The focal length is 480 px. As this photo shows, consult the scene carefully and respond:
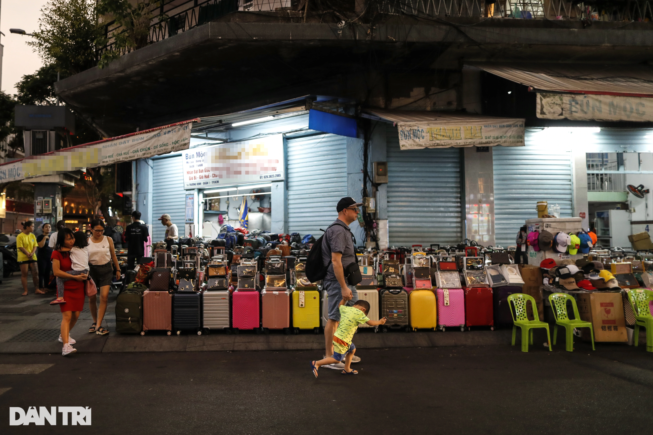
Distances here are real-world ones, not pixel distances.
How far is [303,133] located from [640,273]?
29.6 ft

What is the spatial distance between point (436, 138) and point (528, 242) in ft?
9.74

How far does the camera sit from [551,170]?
1351 cm

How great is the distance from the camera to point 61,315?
357 inches

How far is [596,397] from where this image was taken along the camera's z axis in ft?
16.0

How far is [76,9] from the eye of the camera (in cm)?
1647

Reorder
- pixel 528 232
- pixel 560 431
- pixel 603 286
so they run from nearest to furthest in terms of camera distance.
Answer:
pixel 560 431 → pixel 603 286 → pixel 528 232

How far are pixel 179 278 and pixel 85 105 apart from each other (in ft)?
33.1

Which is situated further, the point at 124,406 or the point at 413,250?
the point at 413,250

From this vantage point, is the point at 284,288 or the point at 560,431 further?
the point at 284,288

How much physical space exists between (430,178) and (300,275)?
625cm

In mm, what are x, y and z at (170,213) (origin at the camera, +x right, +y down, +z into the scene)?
(-5577, -156, 17016)

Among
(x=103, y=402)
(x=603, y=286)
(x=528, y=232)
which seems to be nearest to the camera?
(x=103, y=402)

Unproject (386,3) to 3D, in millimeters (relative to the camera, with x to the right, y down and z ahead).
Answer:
(1387, -4930, 10930)

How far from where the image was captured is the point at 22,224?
1203 centimetres

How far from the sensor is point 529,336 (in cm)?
775

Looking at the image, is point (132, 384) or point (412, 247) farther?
point (412, 247)

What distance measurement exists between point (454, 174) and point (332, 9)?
17.8ft

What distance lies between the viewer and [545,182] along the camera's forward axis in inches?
531

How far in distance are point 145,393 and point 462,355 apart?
4.37 meters

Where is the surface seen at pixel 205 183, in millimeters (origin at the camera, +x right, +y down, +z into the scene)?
(-4001, -1122, 15758)

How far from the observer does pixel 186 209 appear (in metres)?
16.4

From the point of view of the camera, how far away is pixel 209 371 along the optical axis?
20.0 feet
